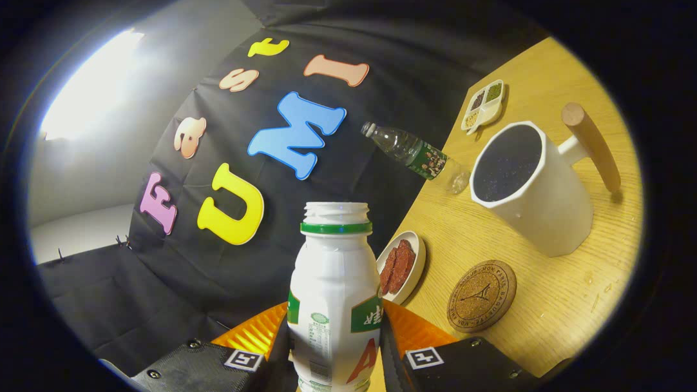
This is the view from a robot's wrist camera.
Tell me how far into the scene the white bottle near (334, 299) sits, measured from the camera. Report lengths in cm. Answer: Estimated at 9.0 cm.
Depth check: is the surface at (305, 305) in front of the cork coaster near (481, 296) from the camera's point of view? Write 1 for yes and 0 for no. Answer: 1
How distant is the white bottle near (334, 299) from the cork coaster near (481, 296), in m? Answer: Best guess: 0.185 m.
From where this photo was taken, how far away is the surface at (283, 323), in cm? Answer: Roughly 9.6 cm.
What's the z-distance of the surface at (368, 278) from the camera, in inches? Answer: Close to 3.9 in.
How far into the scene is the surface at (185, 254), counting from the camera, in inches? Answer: About 30.4 in.
